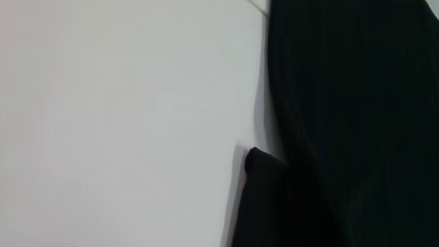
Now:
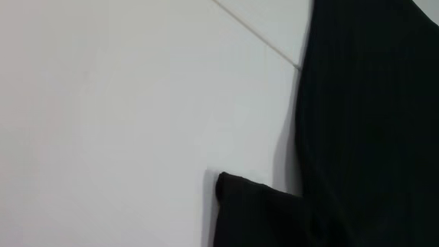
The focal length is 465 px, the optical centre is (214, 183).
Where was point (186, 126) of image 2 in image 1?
[112, 47]
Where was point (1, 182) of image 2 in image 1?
out of view
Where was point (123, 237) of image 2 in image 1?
[31, 165]
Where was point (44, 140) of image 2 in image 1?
out of view
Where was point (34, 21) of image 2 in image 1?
out of view
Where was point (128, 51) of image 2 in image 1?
out of view
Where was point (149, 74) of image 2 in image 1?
out of view
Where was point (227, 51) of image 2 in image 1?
out of view
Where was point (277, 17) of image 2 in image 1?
out of view
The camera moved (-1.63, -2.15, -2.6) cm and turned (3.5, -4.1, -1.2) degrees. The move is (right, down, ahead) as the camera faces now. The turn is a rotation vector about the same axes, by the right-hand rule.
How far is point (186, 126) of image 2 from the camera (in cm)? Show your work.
In image 1: (112, 47)
Lens distortion: small
With the camera's turn undone = (112, 47) rotated by (-3.5, 4.1, 1.2) degrees = (150, 77)
Shift in y = 77 - 126 = -49 px
Pixels from centre = 77 - 183 = -106 px
Depth = (focal length * move down - pixels from centre * move ahead) / shift = (465 * (-2.15) - (-106) * (-2.6)) / (-49) = (-999.75 - 275.6) / (-49) = -1275.35 / (-49) = 26.0 cm
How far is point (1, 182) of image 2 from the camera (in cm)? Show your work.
In image 1: out of view, so can't triangulate
Depth by eye: about 18.9 cm
